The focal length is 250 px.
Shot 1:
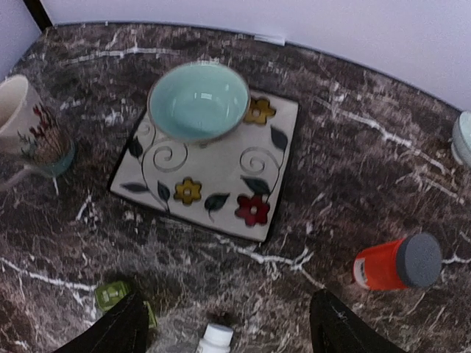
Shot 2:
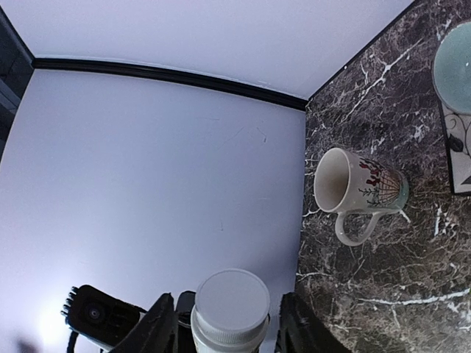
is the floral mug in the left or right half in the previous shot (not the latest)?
Left

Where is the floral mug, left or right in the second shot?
Right

